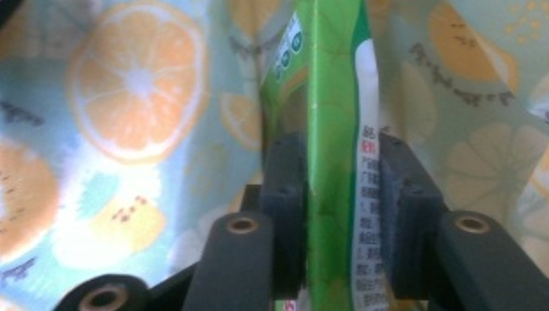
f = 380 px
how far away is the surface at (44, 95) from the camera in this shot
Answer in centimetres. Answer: About 13.9 centimetres.
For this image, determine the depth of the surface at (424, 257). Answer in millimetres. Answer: Around 75 millimetres.
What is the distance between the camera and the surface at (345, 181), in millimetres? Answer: It's about 81 millimetres away.
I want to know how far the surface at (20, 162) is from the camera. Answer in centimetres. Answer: Roughly 14.0 centimetres from the viewpoint.
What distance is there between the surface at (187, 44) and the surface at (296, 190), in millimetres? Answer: It comes to 86 millimetres.
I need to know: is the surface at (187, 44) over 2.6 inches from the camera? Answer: yes
